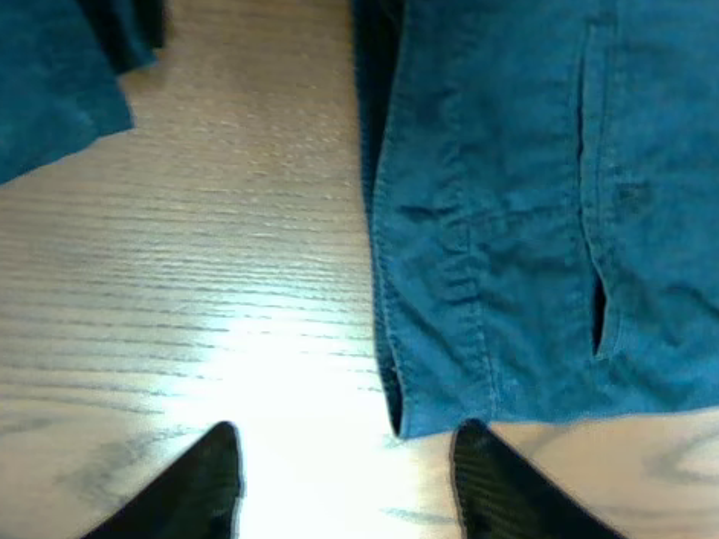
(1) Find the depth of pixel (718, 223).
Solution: 0.228 metres
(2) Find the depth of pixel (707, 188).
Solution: 0.225 metres
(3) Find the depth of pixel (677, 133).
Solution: 0.217 metres
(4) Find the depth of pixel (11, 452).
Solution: 0.212 metres
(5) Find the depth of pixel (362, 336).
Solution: 0.230 metres
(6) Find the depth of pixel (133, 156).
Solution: 0.191 metres
